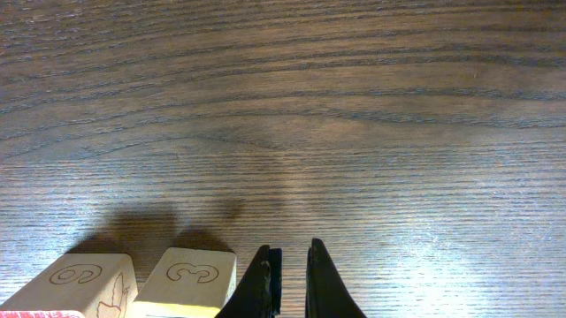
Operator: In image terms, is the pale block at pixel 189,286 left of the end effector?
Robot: yes
